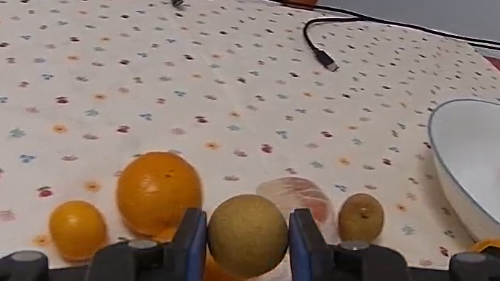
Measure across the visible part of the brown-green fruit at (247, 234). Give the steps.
True size ≈ 2.4 cm
Endpoints: (247, 195), (247, 278)
Apparent size = 278 − 195 = 83 px
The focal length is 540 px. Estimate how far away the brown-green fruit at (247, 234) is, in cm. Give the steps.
Depth = focal length × true size / apparent size = 540 × 2.4 / 83 = 15.6 cm
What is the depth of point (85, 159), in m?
0.269
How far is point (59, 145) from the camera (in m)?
0.272
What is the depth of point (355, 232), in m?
0.261
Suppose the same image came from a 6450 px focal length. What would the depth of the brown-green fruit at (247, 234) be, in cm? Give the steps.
Depth = focal length × true size / apparent size = 6450 × 2.4 / 83 = 186.5 cm
